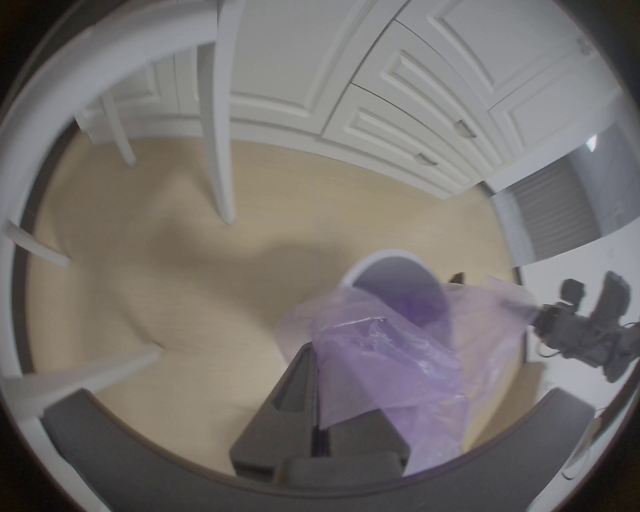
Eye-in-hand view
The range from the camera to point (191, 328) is 0.286 metres.
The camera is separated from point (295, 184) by 0.473 metres.
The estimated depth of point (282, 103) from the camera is 0.338 metres.
